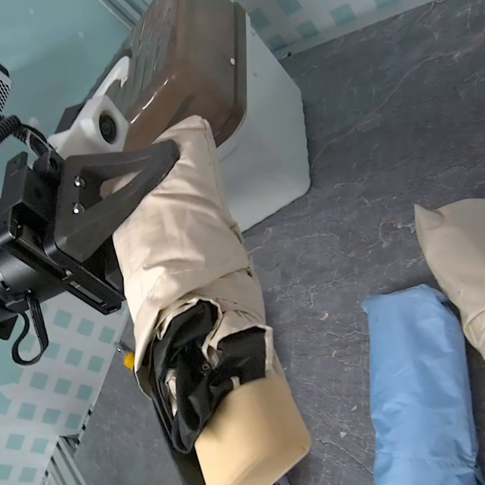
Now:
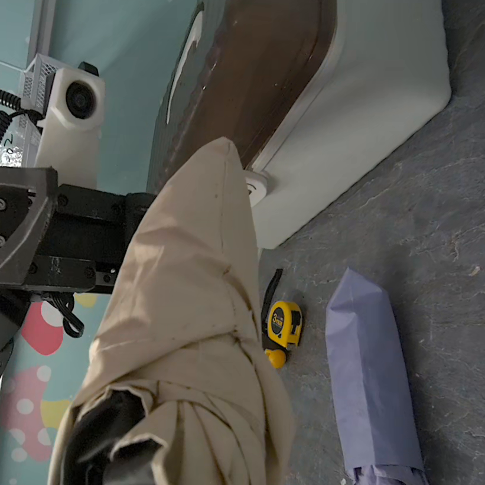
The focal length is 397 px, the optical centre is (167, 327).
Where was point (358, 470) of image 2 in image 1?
hidden
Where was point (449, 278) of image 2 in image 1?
[306, 321]
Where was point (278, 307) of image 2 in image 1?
hidden
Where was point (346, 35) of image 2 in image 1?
[251, 117]
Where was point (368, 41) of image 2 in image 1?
[264, 127]
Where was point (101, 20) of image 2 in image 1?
[10, 27]
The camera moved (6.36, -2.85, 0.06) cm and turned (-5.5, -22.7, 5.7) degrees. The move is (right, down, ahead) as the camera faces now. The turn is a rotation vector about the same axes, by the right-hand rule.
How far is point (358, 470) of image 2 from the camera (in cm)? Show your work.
Same point in image 1: hidden, so can't triangulate
Estimated depth ≈ 33.4 cm
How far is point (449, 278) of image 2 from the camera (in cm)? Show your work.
Same point in image 1: (306, 321)
Lens distortion: small
Without the rotation = (306, 321) rotated by (5.5, 22.7, -5.7) degrees = (523, 248)
Shift in x = 523 - 449 = 74 px
Pixels from centre = 523 - 167 = 356 px
Depth = (focal length · move right - pixels from centre · move ahead) / shift = (397 · 6.36 - 356 · 0.06) / 74 = (2524.92 - 21.36) / 74 = 2503.56 / 74 = 33.8 cm
